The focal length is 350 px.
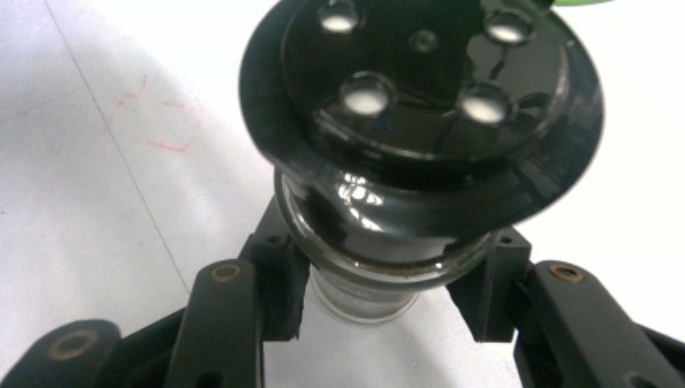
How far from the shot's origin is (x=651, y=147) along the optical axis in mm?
160

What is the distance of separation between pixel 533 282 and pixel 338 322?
0.08 metres

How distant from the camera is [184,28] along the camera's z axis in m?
0.19

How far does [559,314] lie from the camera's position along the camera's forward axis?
0.180ft

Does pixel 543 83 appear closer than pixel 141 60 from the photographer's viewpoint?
Yes

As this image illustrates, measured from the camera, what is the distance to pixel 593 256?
0.14 m

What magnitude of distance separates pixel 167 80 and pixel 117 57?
3.3 centimetres

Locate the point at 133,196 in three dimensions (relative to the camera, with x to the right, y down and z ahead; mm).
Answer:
(-88, 1, 147)

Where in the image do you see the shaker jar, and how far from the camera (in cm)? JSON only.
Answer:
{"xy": [420, 104], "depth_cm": 4.0}

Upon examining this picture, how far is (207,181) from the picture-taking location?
15.0 centimetres

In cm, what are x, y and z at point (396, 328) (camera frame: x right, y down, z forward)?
(2.0, 4.9, 12.6)

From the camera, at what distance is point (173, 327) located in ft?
0.20

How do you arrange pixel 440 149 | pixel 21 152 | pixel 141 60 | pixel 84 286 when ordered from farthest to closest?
pixel 141 60 → pixel 21 152 → pixel 84 286 → pixel 440 149

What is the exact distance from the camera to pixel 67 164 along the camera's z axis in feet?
0.50

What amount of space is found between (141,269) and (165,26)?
0.437 feet

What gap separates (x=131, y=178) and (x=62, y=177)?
0.100 feet

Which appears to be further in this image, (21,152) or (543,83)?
(21,152)

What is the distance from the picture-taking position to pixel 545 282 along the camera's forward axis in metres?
0.06
